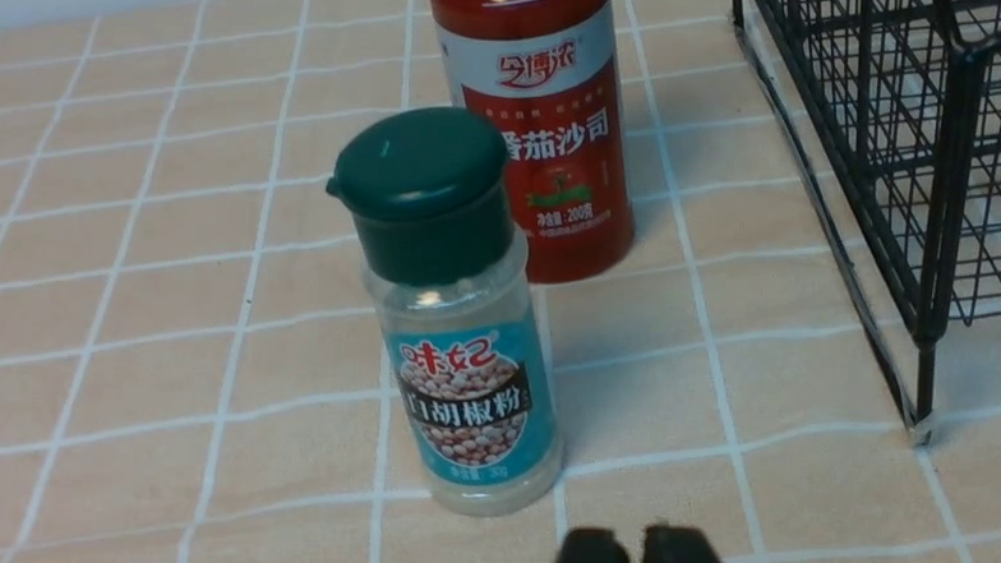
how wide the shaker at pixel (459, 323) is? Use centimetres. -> around 3.5 centimetres
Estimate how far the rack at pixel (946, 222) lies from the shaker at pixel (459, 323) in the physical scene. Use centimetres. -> around 10.7 centimetres
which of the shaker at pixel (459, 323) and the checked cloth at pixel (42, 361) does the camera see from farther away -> the checked cloth
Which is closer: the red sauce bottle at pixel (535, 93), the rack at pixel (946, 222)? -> the rack
